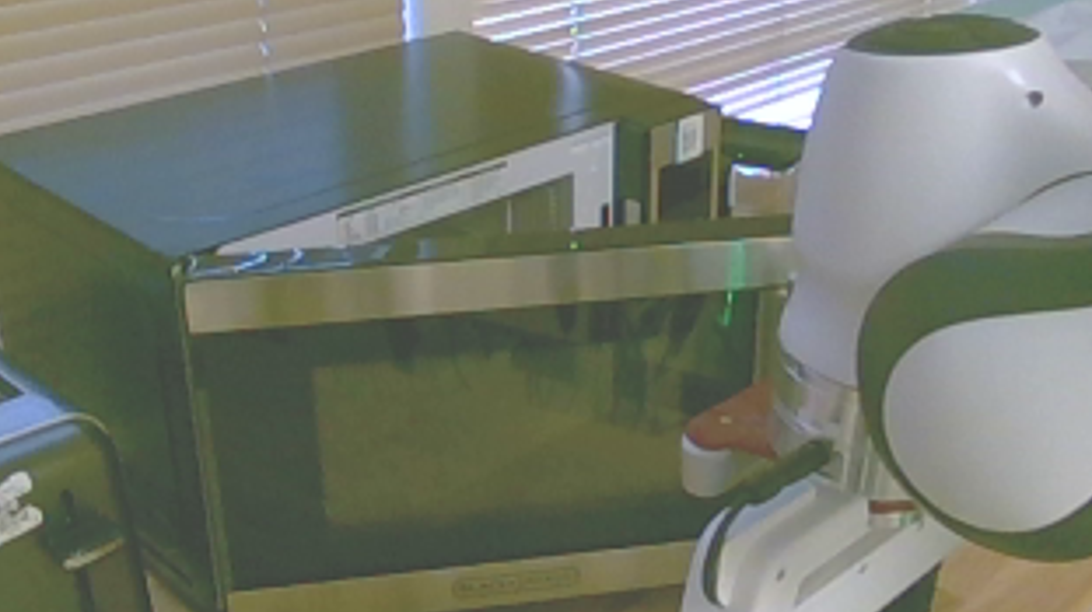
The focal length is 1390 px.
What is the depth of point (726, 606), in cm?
51.9
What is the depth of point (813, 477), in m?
0.537
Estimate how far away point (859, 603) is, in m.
0.572
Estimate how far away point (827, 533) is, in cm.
53.0
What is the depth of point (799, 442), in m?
0.543
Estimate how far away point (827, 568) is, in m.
0.546
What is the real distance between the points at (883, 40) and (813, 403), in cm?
13.9
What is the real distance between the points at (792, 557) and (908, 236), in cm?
12.7
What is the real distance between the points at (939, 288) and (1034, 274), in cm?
2.9
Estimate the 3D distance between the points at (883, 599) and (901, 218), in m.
0.188
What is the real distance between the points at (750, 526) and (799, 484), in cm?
2.8
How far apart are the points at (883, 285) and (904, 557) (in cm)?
15.1
